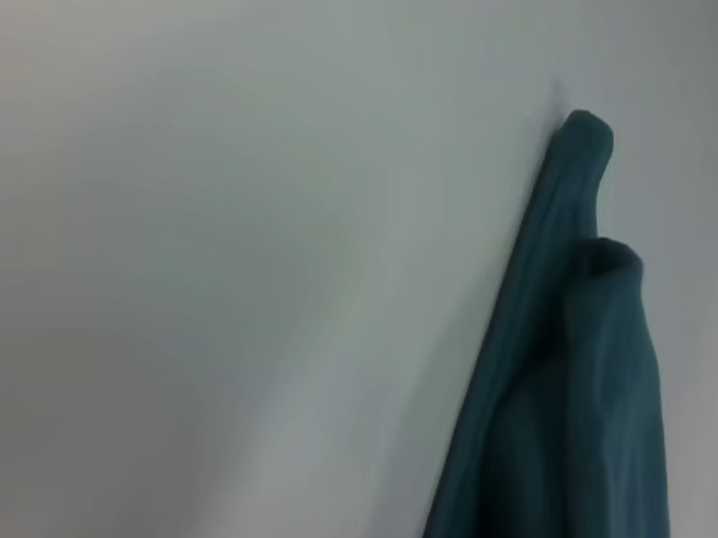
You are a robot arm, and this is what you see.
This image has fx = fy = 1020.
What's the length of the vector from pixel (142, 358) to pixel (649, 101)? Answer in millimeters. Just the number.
394
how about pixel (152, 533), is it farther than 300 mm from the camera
No.
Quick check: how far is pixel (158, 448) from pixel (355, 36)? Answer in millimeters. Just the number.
92
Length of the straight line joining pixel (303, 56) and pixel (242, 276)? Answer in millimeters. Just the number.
42
